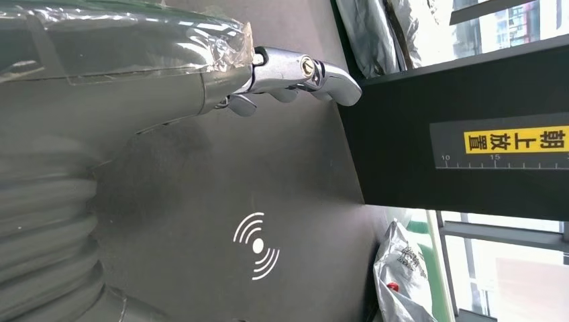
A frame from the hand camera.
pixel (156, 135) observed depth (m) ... 0.144
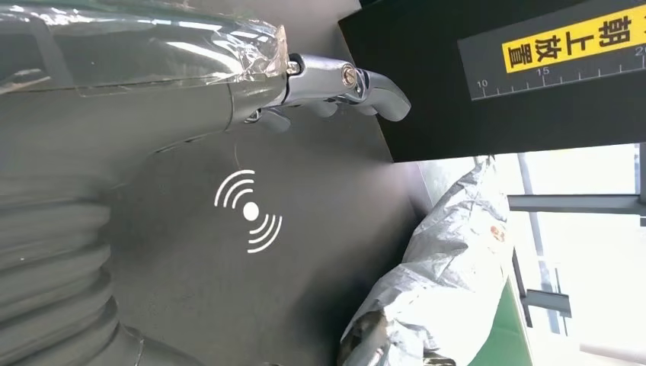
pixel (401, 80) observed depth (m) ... 0.234
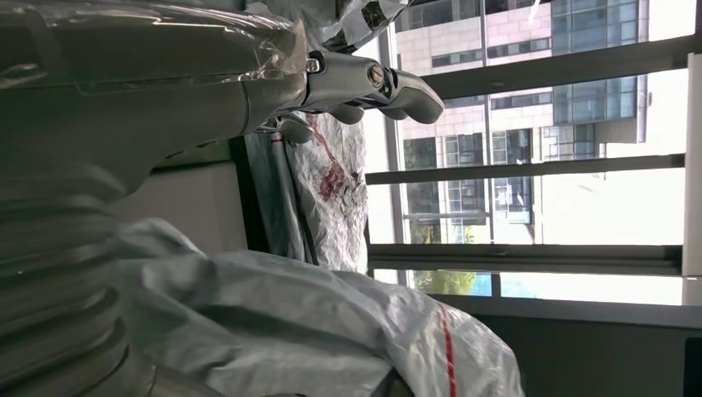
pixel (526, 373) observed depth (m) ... 0.248
